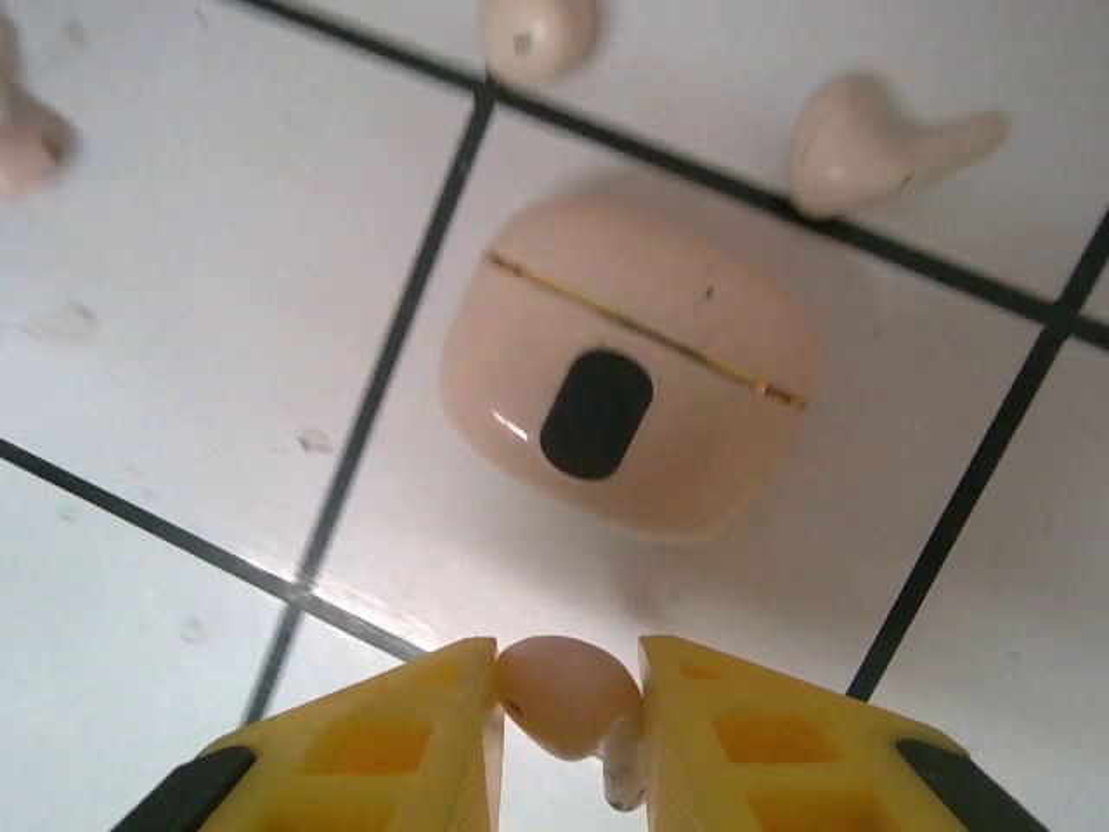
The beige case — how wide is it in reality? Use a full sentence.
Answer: A grasp on the beige case requires a jaw opening of about 51mm.
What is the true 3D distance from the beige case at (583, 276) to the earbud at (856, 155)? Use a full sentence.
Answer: In the real scene, the beige case at (583, 276) and the earbud at (856, 155) are separated by 45mm, point to point.
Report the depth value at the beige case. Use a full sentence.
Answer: The range from the camera to the beige case is 95mm.
